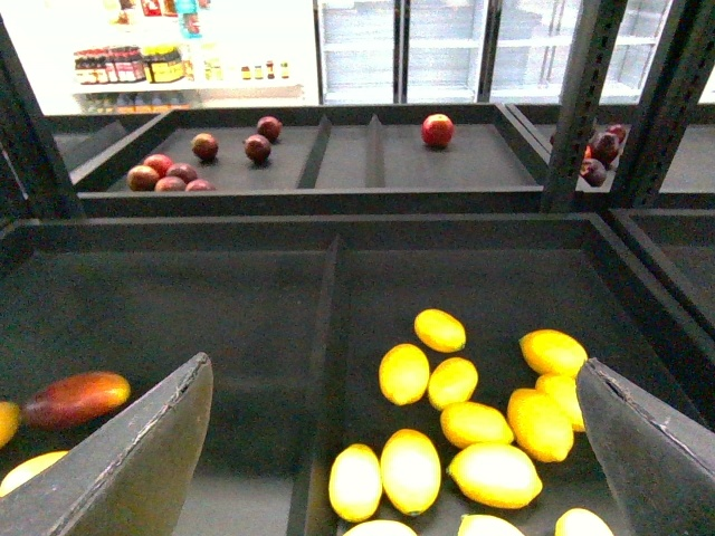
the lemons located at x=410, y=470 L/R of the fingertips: Right.
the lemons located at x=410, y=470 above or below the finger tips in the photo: Below.
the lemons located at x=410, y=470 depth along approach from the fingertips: 9.0 inches.
